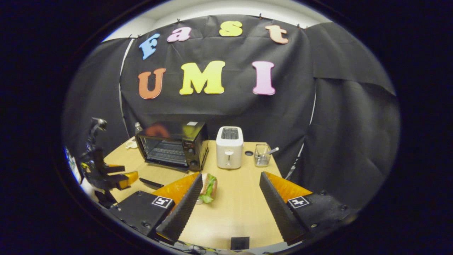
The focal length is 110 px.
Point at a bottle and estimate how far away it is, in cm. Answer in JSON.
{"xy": [139, 128], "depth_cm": 53.6}
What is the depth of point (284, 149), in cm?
88.8
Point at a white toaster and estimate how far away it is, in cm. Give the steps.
Location: (230, 139)
Opposite edges: (216, 147), (242, 147)
Size in the image = 242 − 216 = 26 px
True size ≈ 10.6 cm
Depth = focal length × true size ÷ size in the image = 110 × 10.6 ÷ 26 = 44.8 cm
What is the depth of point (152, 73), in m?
0.735
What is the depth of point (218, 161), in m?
0.487
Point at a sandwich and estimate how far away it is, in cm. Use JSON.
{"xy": [206, 196], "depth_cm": 26.2}
